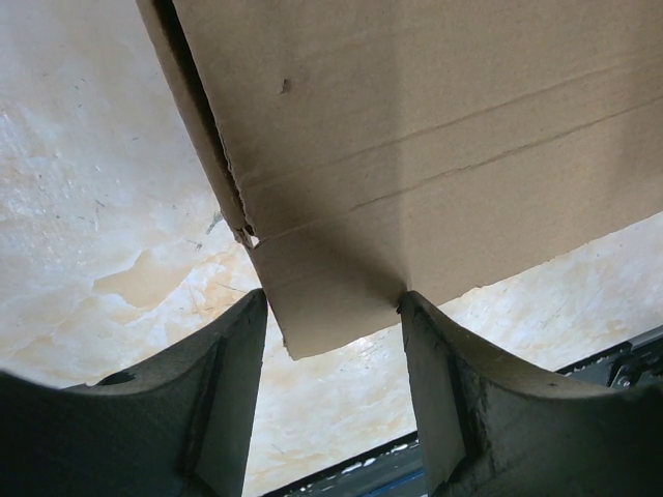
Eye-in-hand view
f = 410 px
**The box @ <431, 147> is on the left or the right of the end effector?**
right

